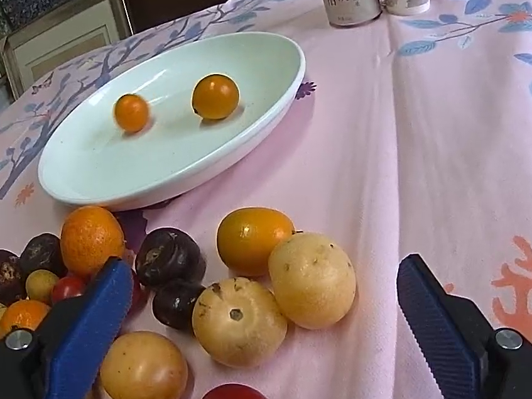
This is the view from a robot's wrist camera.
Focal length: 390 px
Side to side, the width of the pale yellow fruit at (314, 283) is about 3.5cm.
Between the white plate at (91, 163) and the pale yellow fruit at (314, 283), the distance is 26.7cm.
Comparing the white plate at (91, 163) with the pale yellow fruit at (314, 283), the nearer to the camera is the pale yellow fruit.
